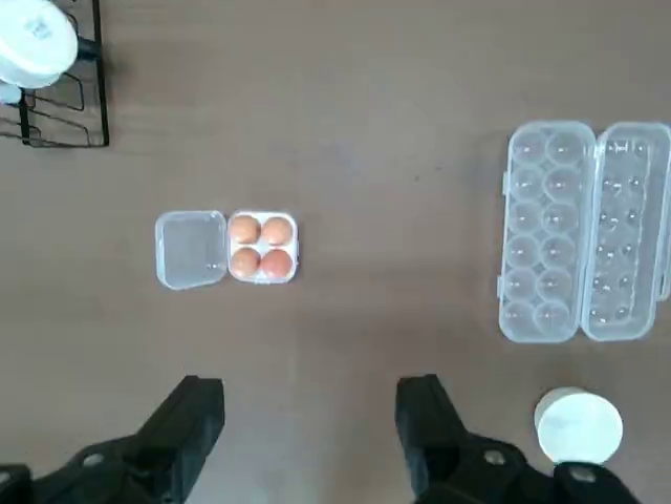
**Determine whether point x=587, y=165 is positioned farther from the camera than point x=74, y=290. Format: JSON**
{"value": false}

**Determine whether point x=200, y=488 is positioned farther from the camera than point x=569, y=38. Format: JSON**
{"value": true}

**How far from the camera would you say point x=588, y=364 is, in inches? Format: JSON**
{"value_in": 24.2}

